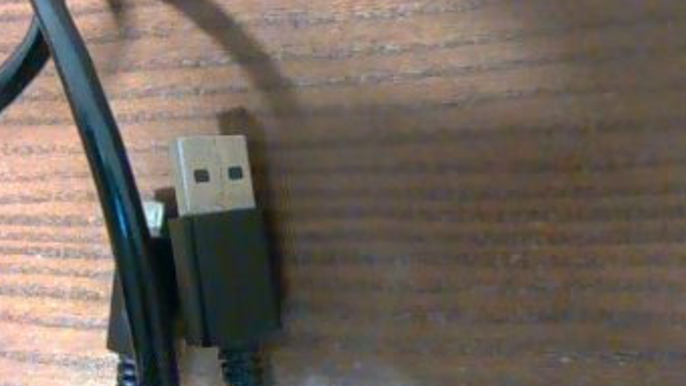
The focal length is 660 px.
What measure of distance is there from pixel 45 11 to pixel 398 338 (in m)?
0.08

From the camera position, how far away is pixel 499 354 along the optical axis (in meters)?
0.10

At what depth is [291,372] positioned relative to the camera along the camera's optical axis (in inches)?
4.52

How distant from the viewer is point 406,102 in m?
0.11

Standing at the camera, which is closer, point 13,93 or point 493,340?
point 493,340

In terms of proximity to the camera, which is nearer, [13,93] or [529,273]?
[529,273]

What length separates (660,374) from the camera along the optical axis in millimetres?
97

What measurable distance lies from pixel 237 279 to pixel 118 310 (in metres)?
0.02

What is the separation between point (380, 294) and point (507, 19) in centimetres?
5.0

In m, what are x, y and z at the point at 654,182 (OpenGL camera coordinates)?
(0.049, 0.002, -0.098)

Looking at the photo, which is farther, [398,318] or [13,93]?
[13,93]

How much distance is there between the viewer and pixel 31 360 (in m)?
0.13

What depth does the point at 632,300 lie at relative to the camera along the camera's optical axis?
0.10 m

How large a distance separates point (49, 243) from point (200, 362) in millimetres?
37

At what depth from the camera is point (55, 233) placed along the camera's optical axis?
5.06 inches

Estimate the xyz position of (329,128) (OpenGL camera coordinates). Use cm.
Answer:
(-0.2, 1.1, -11.3)

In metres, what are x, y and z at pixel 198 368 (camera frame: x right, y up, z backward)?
(-0.026, -0.032, -0.120)

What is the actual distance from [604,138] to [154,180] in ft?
0.26

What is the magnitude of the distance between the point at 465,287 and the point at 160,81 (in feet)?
0.21

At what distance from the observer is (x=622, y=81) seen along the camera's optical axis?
9.9 centimetres

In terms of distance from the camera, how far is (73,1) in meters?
0.13
